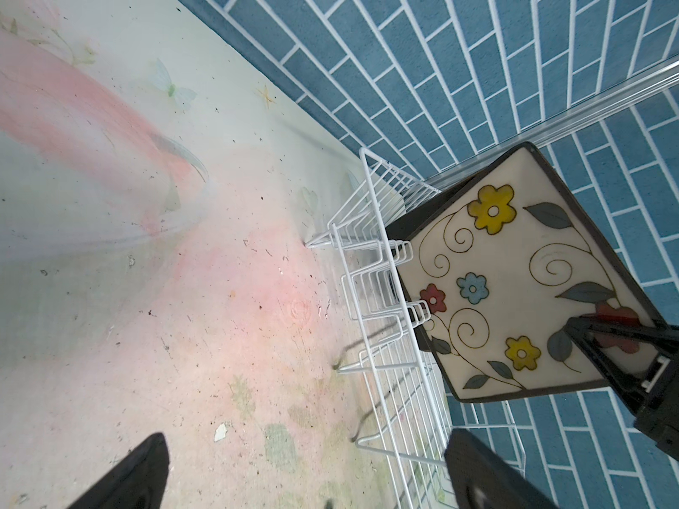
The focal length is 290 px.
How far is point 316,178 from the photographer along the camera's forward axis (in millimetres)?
431

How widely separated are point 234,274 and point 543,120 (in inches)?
27.59

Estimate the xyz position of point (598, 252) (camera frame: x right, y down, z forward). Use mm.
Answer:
(233, 0, 291)

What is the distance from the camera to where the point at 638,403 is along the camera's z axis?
9.13 inches

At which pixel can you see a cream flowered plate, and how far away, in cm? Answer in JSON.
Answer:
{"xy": [505, 282], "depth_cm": 35.3}

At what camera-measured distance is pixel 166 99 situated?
25.6 centimetres

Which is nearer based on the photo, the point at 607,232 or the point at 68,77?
the point at 68,77

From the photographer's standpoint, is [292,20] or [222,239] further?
[292,20]

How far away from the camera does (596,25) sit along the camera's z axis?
1.602ft

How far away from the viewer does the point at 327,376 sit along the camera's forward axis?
12.73 inches

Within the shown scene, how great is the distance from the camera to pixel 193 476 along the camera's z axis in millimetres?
177

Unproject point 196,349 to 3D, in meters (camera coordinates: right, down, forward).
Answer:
(-0.113, 0.069, 0.207)

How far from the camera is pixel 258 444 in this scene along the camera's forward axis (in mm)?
226

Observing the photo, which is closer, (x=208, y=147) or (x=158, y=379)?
(x=158, y=379)

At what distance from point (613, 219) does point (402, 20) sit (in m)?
0.503

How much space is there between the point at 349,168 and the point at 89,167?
411mm

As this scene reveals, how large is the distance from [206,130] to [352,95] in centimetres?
29.3

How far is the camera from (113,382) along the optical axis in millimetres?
157
